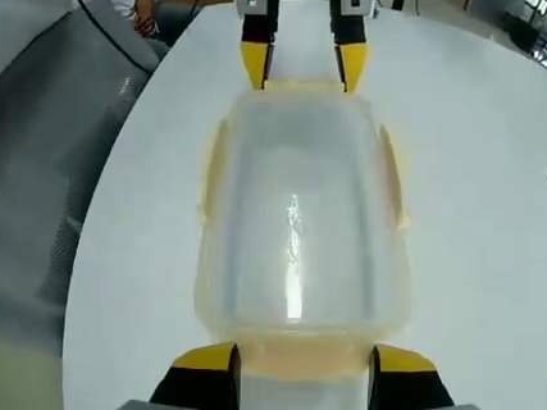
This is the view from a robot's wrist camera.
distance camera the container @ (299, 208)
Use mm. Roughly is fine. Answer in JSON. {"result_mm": 217}
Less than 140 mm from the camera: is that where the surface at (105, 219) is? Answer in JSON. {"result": false}
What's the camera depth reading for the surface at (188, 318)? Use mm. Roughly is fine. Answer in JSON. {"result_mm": 186}
